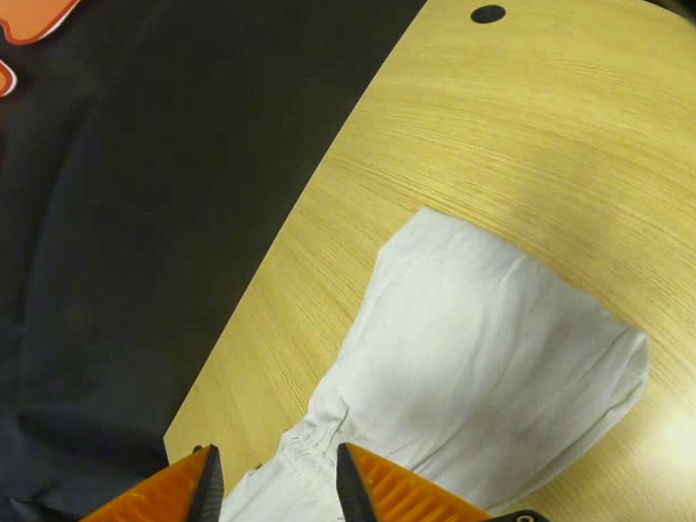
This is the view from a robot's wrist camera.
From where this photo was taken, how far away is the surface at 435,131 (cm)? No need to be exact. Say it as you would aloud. Thirty-seven centimetres.
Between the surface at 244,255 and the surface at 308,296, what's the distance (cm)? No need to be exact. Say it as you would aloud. Twelve centimetres.
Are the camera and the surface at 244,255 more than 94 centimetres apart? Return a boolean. False
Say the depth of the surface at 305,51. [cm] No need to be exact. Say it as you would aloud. Thirty-six centimetres.
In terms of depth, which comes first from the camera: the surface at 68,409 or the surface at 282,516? The surface at 282,516.
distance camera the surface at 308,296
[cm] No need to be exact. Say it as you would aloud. Forty-two centimetres.
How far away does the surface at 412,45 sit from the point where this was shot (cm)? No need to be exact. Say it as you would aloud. Forty-four centimetres.
